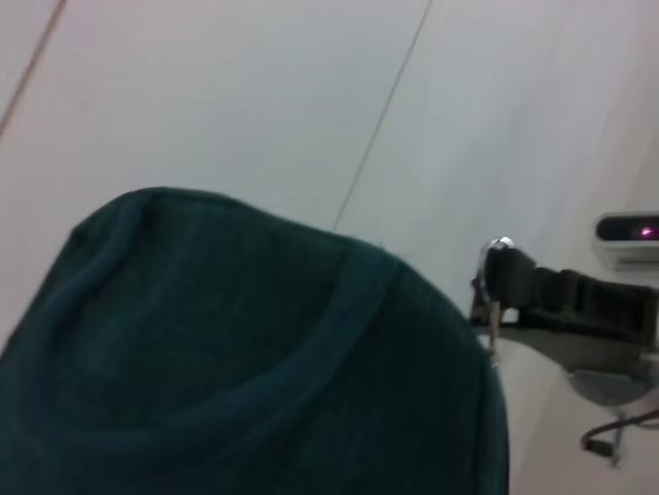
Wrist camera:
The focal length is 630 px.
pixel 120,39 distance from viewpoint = 46.3 cm
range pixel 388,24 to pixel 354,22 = 5.6 cm
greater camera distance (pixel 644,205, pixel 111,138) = pixel 644,205
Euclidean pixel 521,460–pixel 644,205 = 68.7 cm
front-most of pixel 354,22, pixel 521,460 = pixel 354,22
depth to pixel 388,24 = 67.9 cm
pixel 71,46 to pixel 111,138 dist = 7.1 cm
